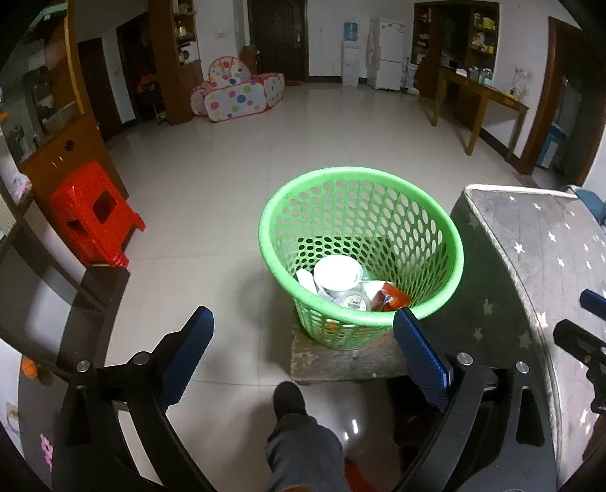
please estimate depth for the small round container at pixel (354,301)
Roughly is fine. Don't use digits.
three hundred seventy-three millimetres
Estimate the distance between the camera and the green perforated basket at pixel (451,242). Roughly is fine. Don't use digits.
two hundred fifty-nine millimetres
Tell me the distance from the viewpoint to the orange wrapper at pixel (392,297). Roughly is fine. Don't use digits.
three hundred fifty-five millimetres
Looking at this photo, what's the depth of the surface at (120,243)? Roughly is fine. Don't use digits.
nine hundred sixty-one millimetres
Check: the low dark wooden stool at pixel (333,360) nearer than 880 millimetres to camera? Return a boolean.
true
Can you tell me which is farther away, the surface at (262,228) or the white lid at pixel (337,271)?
the white lid at pixel (337,271)
